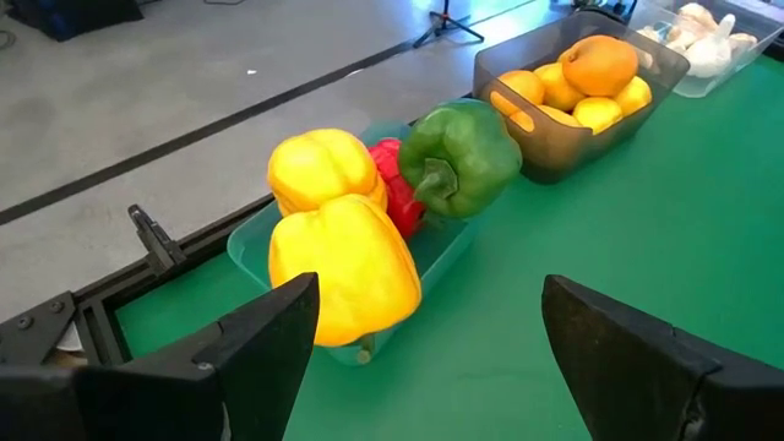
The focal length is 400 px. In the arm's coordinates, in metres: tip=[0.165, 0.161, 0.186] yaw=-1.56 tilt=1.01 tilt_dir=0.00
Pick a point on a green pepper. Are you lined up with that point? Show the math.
Green pepper: pixel (458, 157)
Where the gripper would land if it went straight down: (406, 433)
Error right in the picture: about 0.030 m
Error up in the picture: about 0.133 m
Picture right, in the arm's axes = (cos(yaw), sin(yaw)) = (cos(-1.56), sin(-1.56)) = (0.011, -1.000)
Picture up, in the arm's axes = (-sin(yaw), cos(yaw)) = (1.000, 0.011)
Move = error right * picture right + error up * picture up = 0.030 * (0.011, -1.000) + 0.133 * (1.000, 0.011) = (0.133, -0.029) m
Target = tip + move = (0.165, 0.161) + (0.133, -0.029) = (0.298, 0.132) m
Distance to move = sqrt(0.133^2 + (-0.029)^2) = 0.136 m
Lined up (within 0.02 m)? 0.136 >= 0.02, so no
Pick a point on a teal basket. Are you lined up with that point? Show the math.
Teal basket: pixel (429, 243)
Where the gripper would land if it went straight down: (406, 433)
Error right in the picture: about 0.022 m
Error up in the picture: about 0.149 m
Picture right, in the arm's axes = (cos(yaw), sin(yaw)) = (cos(-1.56), sin(-1.56)) = (0.011, -1.000)
Picture up, in the arm's axes = (-sin(yaw), cos(yaw)) = (1.000, 0.011)
Move = error right * picture right + error up * picture up = 0.022 * (0.011, -1.000) + 0.149 * (1.000, 0.011) = (0.149, -0.020) m
Target = tip + move = (0.165, 0.161) + (0.149, -0.020) = (0.314, 0.141) m
Distance to move = sqrt(0.149^2 + (-0.020)^2) = 0.150 m
Lined up (within 0.02 m)? 0.150 >= 0.02, so no
